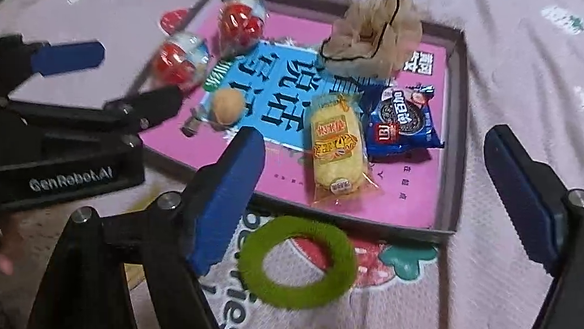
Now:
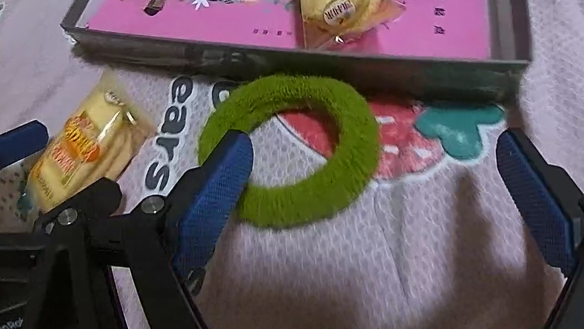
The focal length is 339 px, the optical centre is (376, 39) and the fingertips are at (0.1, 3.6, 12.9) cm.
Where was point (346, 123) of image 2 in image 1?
[337, 257]
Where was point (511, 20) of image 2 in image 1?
[452, 197]
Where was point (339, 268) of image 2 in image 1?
out of view
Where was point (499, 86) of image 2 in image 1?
[436, 240]
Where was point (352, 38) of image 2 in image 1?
[345, 198]
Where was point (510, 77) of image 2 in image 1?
[443, 237]
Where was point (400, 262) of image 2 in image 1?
out of view
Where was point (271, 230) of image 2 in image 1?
[285, 309]
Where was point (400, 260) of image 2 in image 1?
out of view
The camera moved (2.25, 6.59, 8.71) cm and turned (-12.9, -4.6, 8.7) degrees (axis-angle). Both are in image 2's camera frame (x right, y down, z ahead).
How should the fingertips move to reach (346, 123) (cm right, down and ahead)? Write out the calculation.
Same point in image 1: (337, 257)
Lens distortion: large, but it has little effect on this depth
Corrected for the turn = (337, 257) rotated by (12.9, 4.6, -8.7) degrees = (391, 162)
Shift in x = 391 - 346 = 45 px
Pixels from centre = 391 - 376 = 15 px
Depth = (focal length * move right - pixels from centre * move ahead) / shift = (339 * 2.25 - 15 * 8.71) / 45 = (762.75 - 130.65) / 45 = 632.1 / 45 = 14.0 cm
Right of the camera = (x - centre x) * depth / focal length = (346 - 376) * 14.0 / 339 = -1.2 cm
Down from the camera = (y - centre y) * depth / focal length = (123 - 39) * 14.0 / 339 = 3.5 cm
Offset = (right, down, depth) - fingertips = (-1.2, 3.5, 14.0) - (0.1, 3.6, 12.9) = (-1.3, -0.1, 1.1) cm
Between the fingers? maybe
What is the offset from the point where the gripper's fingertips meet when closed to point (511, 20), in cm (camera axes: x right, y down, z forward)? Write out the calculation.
Same point in image 1: (452, 197)
Lens distortion: too large to triangulate
Depth by eye: about 16.8 cm
Right of the camera: about 7.1 cm
Down from the camera: about -1.0 cm
Offset = (right, down, depth) - fingertips = (7.1, -1.0, 16.8) - (0.1, 3.6, 12.9) = (7.0, -4.6, 3.9) cm
Between the fingers? no
